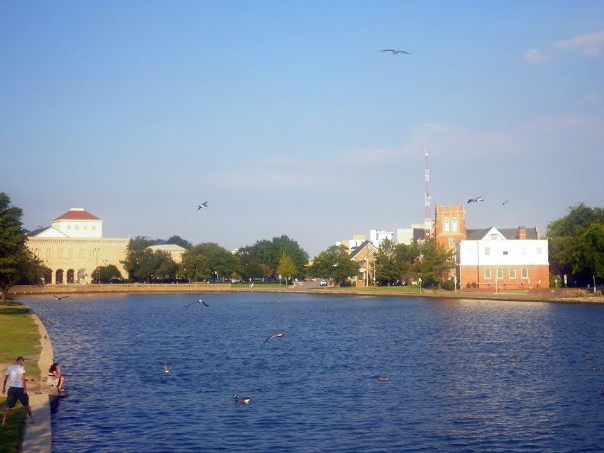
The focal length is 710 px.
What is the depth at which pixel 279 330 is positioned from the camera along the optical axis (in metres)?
58.2

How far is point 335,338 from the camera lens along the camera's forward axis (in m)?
51.4

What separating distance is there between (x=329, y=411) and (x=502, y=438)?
6.10 metres

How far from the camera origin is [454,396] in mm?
28719

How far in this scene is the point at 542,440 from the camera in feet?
72.6

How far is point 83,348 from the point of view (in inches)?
1704

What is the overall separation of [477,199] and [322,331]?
1024 inches

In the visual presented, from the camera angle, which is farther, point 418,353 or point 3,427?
point 418,353

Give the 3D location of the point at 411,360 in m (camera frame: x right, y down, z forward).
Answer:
(6.07, 7.40, 39.62)

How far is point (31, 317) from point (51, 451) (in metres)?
44.5

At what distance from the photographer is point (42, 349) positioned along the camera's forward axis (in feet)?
121

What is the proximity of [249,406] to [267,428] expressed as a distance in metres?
3.11

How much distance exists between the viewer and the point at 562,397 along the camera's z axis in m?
28.7

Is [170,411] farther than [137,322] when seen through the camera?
No

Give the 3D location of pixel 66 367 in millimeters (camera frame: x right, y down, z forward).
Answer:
(-11438, 6833, 34756)

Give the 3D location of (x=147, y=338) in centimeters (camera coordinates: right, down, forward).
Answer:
(-1087, 791, 5043)

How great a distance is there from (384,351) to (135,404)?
67.5 feet

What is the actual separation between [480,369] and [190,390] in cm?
1547

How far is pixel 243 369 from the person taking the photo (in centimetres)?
3481

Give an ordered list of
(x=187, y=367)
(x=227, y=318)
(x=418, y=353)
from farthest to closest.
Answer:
(x=227, y=318)
(x=418, y=353)
(x=187, y=367)

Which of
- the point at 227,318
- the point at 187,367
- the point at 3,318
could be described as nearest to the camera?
the point at 187,367

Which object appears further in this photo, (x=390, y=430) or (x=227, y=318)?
(x=227, y=318)

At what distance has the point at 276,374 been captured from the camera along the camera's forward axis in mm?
33532
